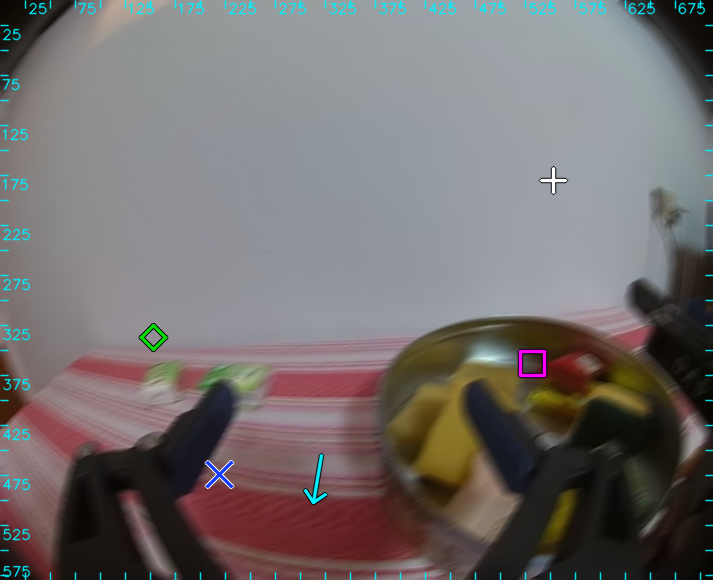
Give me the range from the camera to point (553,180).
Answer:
Estimated at 32.6 cm.
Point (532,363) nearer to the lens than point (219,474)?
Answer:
No
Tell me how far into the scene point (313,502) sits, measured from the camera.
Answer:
Approximately 16.3 cm.
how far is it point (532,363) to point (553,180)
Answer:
approx 30.6 cm
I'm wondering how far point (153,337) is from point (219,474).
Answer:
It's about 38.1 cm.
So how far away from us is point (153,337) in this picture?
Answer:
It's about 43.7 cm away.
